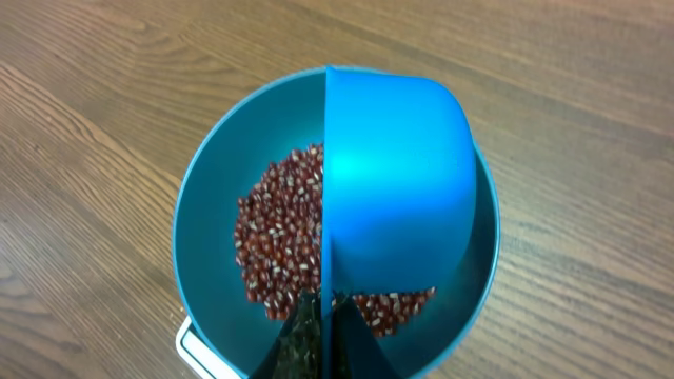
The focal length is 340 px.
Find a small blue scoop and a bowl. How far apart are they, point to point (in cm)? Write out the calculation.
Small blue scoop: pixel (398, 161), depth ≈ 9.6 cm
Bowl: pixel (272, 124), depth ≈ 21.8 cm
Gap in the image plane ≈ 6.6 cm
Depth gap = 21.8 − 9.6 = 12.2 cm
Straight-line distance = √(gap in the image plane² + depth gap²) = √(6.6² + 12.2²) = 13.9 cm
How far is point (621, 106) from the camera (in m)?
0.250
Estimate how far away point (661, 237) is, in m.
0.223
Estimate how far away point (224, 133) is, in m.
0.202
